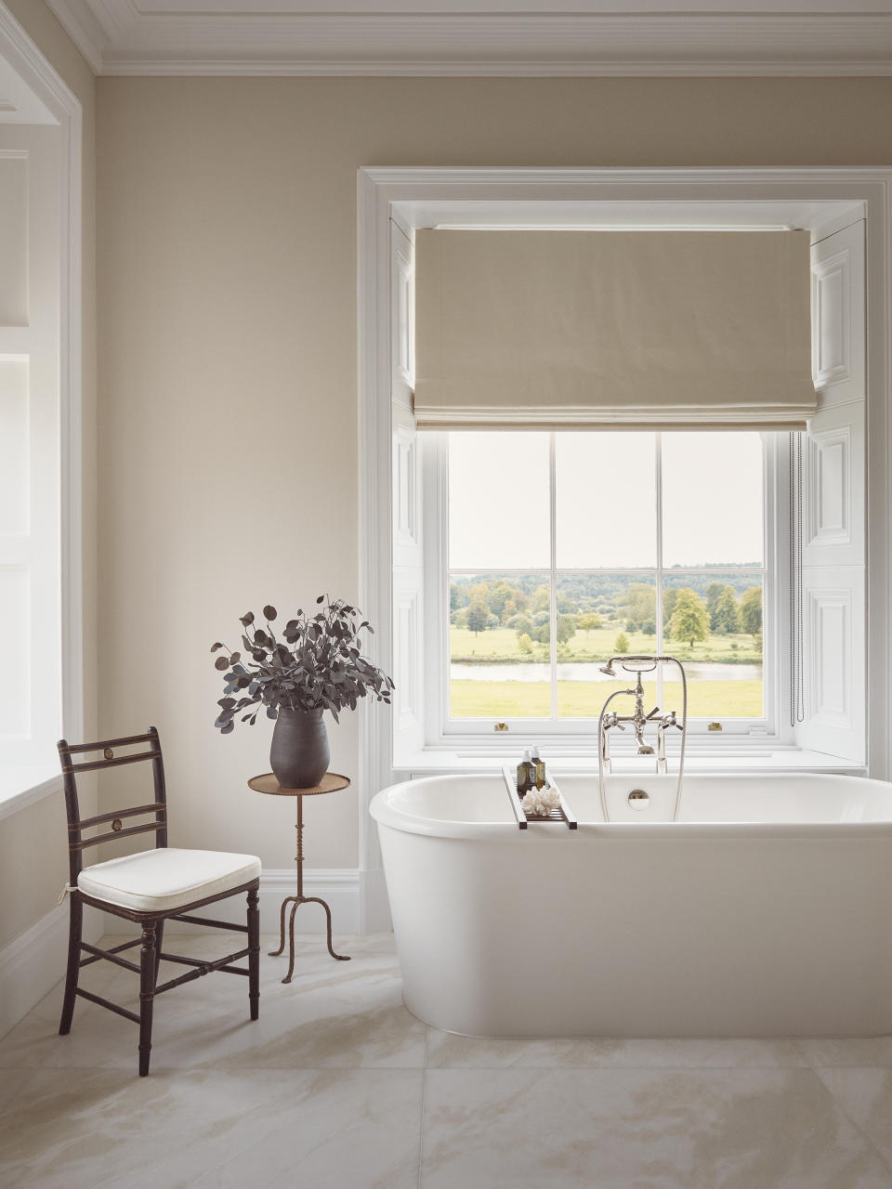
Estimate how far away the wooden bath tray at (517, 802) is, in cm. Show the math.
Endpoints: (503, 766), (577, 829)
Real size ≈ 25.5 cm
Size in the image = √((577 − 503)² + (829 − 766)²) = 97 px
Focal length ≈ 850 px
Distance = focal length × real size / size in the image = 850 × 25.5 / 97 = 223.5 cm
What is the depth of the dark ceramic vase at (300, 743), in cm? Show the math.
Endpoints: (299, 709), (299, 789)
Real size ≈ 23.9 cm
Size in the image = 789 − 709 = 80 px
Distance = focal length × real size / size in the image = 850 × 23.9 / 80 = 253.9 cm
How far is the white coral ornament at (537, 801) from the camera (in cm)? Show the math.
Endpoints: (520, 801), (560, 801)
Real size ≈ 10.8 cm
Size in the image = 560 − 520 = 40 px
Distance = focal length × real size / size in the image = 850 × 10.8 / 40 = 229.5 cm
